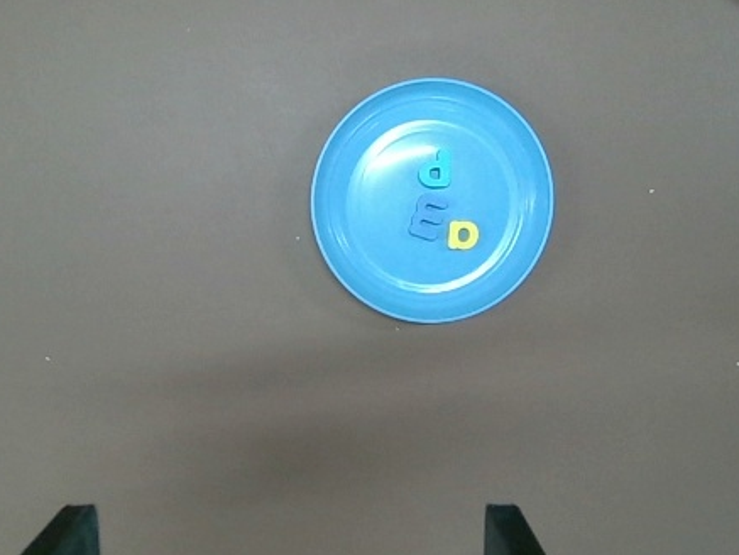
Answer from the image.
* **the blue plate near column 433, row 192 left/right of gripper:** right
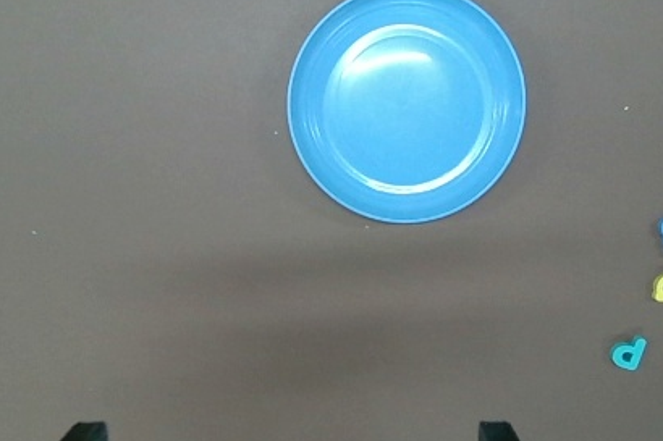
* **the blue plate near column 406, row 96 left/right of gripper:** right
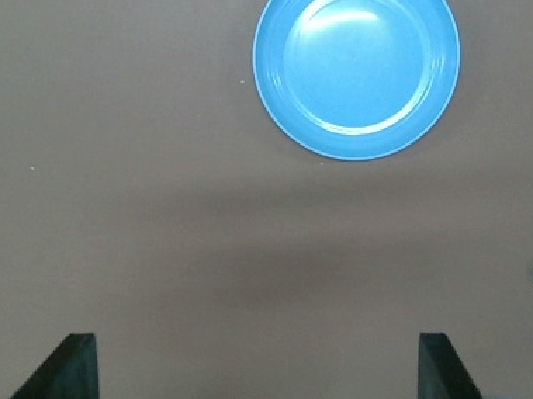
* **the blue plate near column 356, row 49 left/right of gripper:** right
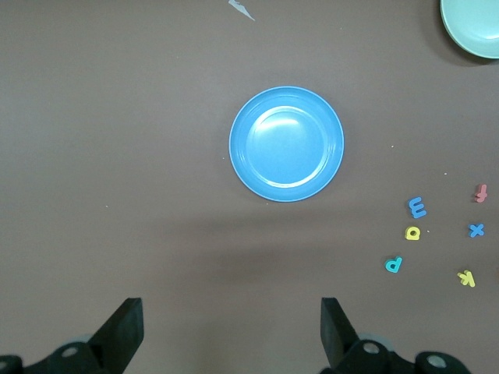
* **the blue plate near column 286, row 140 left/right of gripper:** right
